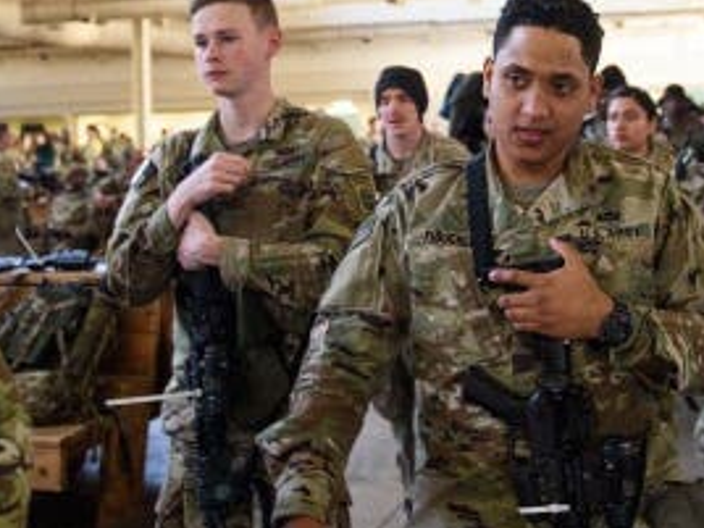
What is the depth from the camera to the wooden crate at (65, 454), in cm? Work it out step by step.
Edges: (63, 425), (63, 492)
True size parallel to the image plane ≈ 24.2 cm
Size in the image = 492 − 425 = 67 px
Focal length ≈ 1110 px
Distance = focal length × true size / size in the image = 1110 × 24.2 / 67 = 400.9 cm
